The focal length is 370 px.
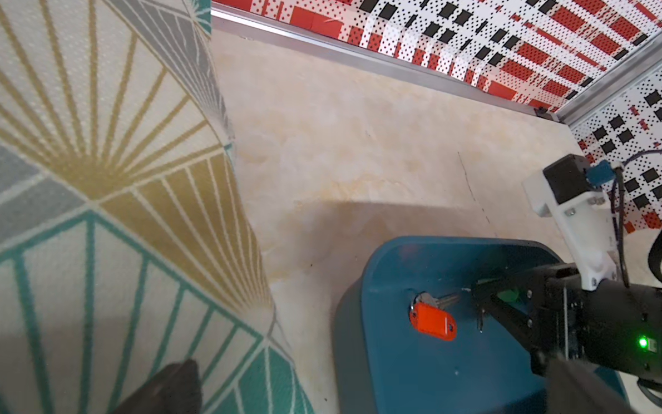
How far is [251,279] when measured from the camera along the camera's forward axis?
16.4 cm

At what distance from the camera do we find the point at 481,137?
20.07 inches

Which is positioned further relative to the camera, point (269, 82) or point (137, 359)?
point (269, 82)

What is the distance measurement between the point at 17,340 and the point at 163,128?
72mm

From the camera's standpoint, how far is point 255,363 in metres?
0.152

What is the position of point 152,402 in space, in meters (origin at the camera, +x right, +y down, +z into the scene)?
(-0.038, 0.039, 0.090)

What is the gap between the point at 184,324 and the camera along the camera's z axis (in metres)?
0.131

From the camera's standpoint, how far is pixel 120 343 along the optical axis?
0.116m

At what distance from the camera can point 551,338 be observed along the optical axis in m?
0.258

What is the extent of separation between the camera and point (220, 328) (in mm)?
141

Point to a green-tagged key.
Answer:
(504,296)

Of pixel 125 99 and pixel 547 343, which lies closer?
pixel 125 99

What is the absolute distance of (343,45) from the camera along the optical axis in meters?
0.483

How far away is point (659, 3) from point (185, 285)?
75.4cm

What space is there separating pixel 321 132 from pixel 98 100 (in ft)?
0.839

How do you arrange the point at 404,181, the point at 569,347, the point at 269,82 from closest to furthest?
1. the point at 569,347
2. the point at 269,82
3. the point at 404,181

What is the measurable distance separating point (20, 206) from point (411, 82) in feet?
1.556

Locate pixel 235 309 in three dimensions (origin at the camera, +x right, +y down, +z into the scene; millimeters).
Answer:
(-34, 35, 148)
